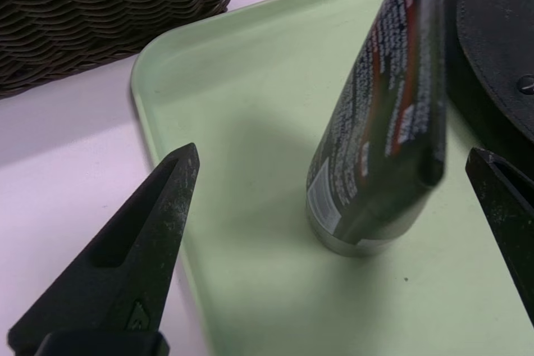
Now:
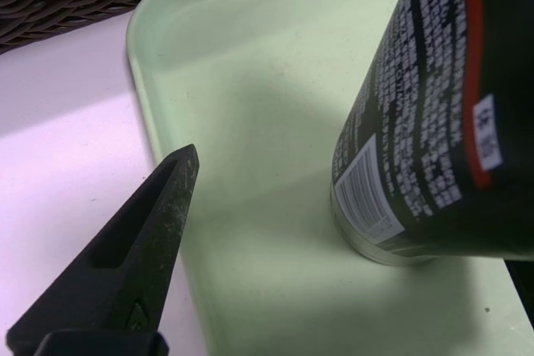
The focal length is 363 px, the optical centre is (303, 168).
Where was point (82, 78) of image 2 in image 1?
[92, 111]
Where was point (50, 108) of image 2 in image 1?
[67, 134]
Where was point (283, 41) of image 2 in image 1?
[255, 81]
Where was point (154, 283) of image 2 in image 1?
on the gripper
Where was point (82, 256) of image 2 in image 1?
on the gripper
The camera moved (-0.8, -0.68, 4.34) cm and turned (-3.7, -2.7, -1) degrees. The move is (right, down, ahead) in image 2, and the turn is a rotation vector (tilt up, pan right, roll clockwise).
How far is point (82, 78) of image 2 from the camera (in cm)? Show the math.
Same point in image 1: (92, 111)
Lens distortion: small
Without the rotation = (92, 111) rotated by (3.7, 2.7, 1) degrees = (113, 85)
Parallax in x = 113 - 82 = 31 px
Pixels from centre = 113 - 303 = -190 px
Depth = (focal length * move right - pixels from centre * move ahead) / parallax = (363 * (-0.8) - (-190) * 4.34) / 31 = (-290.4 - (-824.6)) / 31 = 534.2 / 31 = 17.2 cm
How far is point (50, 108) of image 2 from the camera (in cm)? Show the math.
Same point in image 1: (67, 134)
Lens distortion: small
Without the rotation = (67, 134) rotated by (3.7, 2.7, 1) degrees = (90, 108)
Parallax in x = 90 - 50 = 40 px
Pixels from centre = 90 - 303 = -213 px
Depth = (focal length * move right - pixels from centre * move ahead) / parallax = (363 * (-0.8) - (-213) * 4.34) / 40 = (-290.4 - (-924.42)) / 40 = 634.02 / 40 = 15.9 cm
